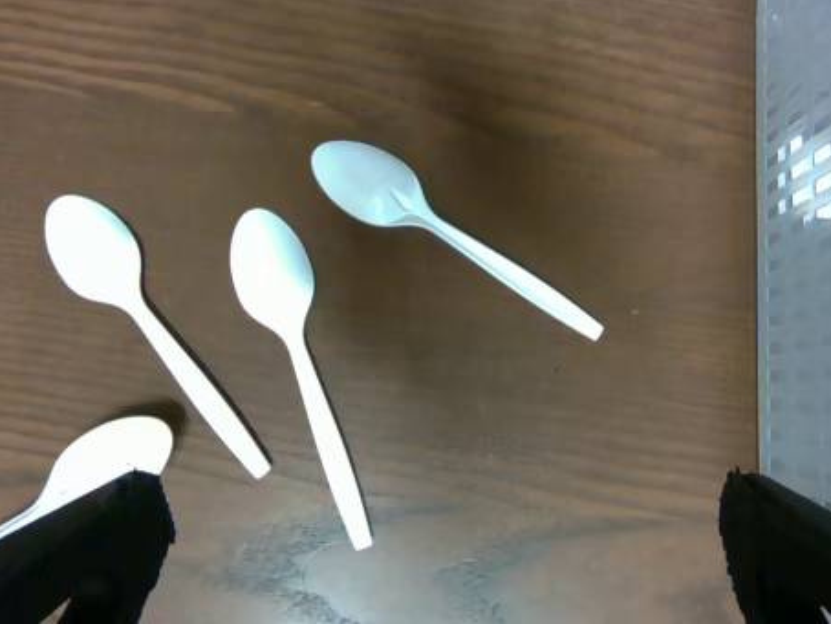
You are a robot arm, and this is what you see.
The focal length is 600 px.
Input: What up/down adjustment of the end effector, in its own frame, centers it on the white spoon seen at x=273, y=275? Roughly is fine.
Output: The up/down offset of the white spoon seen at x=273, y=275 from the tool axis, in the gripper's own frame, is 4 cm down.
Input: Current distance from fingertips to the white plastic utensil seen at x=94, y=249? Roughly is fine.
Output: The white plastic utensil seen at x=94, y=249 is 26 cm away.
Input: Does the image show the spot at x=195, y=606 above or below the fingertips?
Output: In the image, the spot at x=195, y=606 is below the fingertips.
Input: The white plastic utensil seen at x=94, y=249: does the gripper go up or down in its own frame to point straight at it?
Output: In the end effector's frame, pointing straight at the white plastic utensil seen at x=94, y=249 requires the gripper to move down.
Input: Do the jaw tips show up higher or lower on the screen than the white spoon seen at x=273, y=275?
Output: The jaw tips are lower in the camera image.
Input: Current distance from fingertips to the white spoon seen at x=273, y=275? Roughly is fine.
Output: The white spoon seen at x=273, y=275 is 21 cm away.
